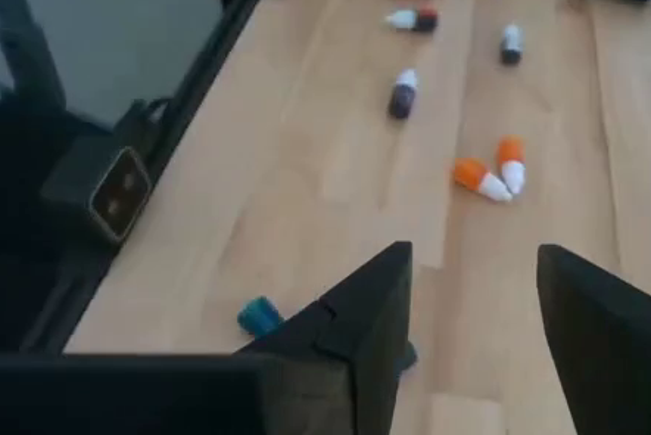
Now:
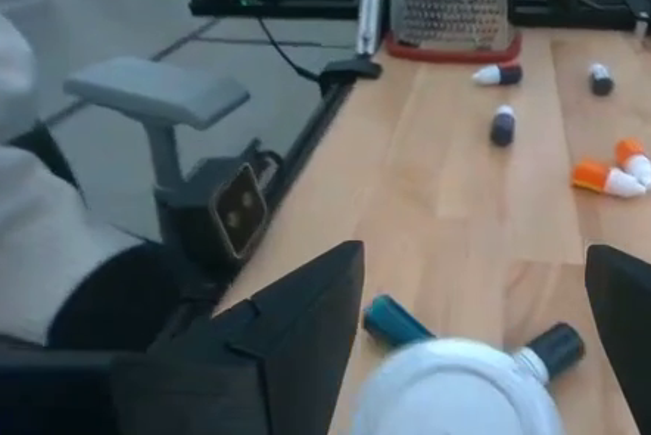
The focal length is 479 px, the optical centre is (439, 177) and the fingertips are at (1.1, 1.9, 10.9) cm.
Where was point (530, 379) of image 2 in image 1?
out of view
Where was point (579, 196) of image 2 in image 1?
[455, 192]
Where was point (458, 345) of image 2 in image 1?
out of view
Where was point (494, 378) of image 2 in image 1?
out of view
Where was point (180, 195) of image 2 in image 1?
[53, 188]
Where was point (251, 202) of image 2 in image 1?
[132, 183]
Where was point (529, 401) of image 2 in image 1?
out of view
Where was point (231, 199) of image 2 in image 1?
[111, 188]
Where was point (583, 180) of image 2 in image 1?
[462, 178]
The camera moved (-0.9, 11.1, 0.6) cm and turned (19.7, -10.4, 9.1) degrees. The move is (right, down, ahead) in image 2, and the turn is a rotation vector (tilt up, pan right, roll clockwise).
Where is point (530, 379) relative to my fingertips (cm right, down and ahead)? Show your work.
Match in image 1: out of view, so can't triangulate
Depth by eye ≈ 10.3 cm
Right of the camera = (x - centre x) * depth / focal length = (530 - 439) * 10.3 / 479 = 2.0 cm
Down from the camera = (y - centre y) * depth / focal length = (379 - 177) * 10.3 / 479 = 4.3 cm
From the fingertips = (right, down, depth) - fingertips = (2.0, 4.3, 10.3) - (1.1, 1.9, 10.9) = (0.9, 2.4, -0.6) cm
Is that point where the fingertips would close? no
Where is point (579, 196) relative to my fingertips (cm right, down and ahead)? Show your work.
Match in image 1: (455, 192)
Lens distortion: small
Corrected for the turn = (455, 192) rotated by (-19.7, 10.4, -9.1) degrees = (565, 357)
Parallax in y = 357 - 196 = 161 px
Pixels from centre = 357 - 177 = 180 px
Depth = (focal length * move down - pixels from centre * move ahead) / parallax = (479 * 11.1 - 180 * 0.6) / 161 = (5316.9 - 108) / 161 = 5208.9 / 161 = 32.4 cm
Right of the camera = (x - centre x) * depth / focal length = (579 - 439) * 32.4 / 479 = 9.5 cm
Down from the camera = (y - centre y) * depth / focal length = (196 - 177) * 32.4 / 479 = 1.3 cm
From the fingertips = (right, down, depth) - fingertips = (9.5, 1.3, 32.4) - (1.1, 1.9, 10.9) = (8.4, -0.6, 21.5) cm
Is that point where the fingertips would close? no
